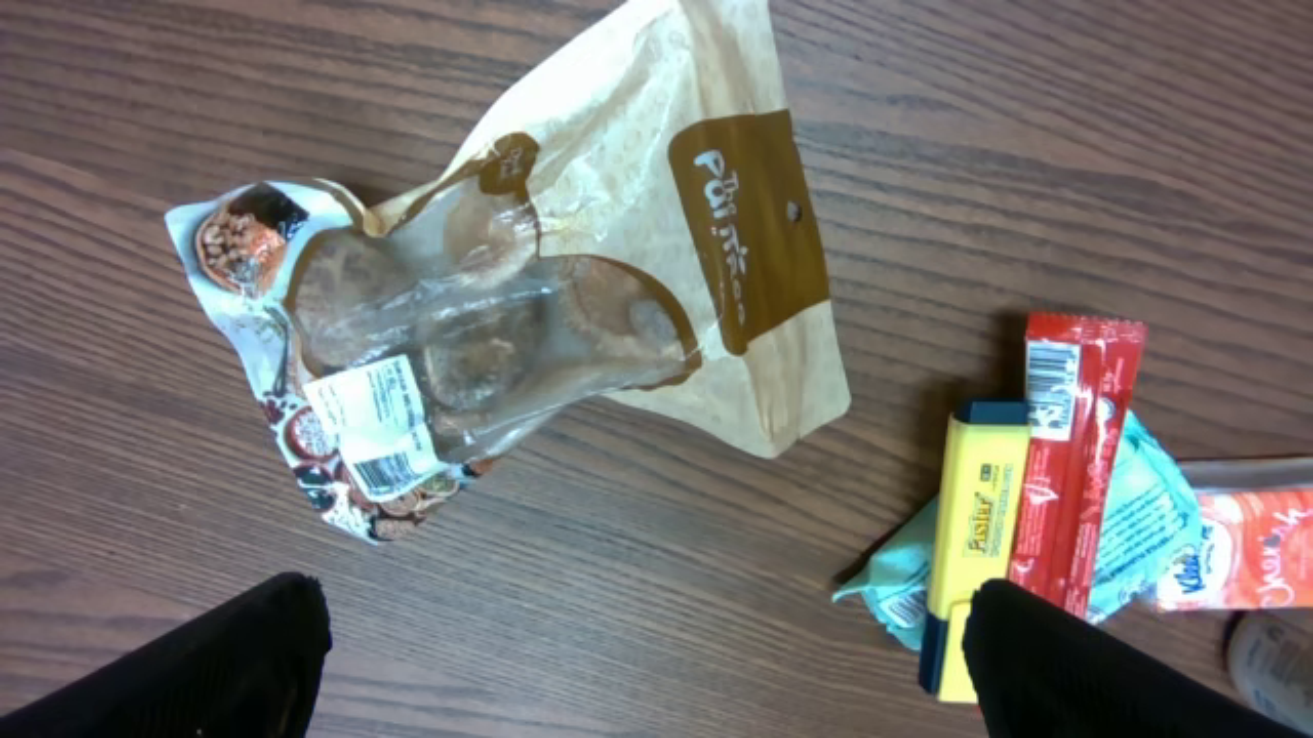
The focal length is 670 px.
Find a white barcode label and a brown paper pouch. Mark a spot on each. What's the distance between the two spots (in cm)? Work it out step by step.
White barcode label: at (370, 411), depth ≈ 22.2 cm
Brown paper pouch: at (717, 267), depth ≈ 20.3 cm
Difference in the image plane ≈ 12.3 cm
Depth difference = 22.2 − 20.3 = 1.9 cm
Total distance = √(difference in the image plane² + depth difference²) = √(12.3² + 1.9²) = 12.4 cm
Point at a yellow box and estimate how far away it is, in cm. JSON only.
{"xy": [981, 536], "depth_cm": 22.7}
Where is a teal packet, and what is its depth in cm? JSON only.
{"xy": [1129, 536], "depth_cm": 22.9}
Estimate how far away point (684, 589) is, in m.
0.275
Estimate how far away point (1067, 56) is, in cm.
22.4
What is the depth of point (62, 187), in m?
0.236
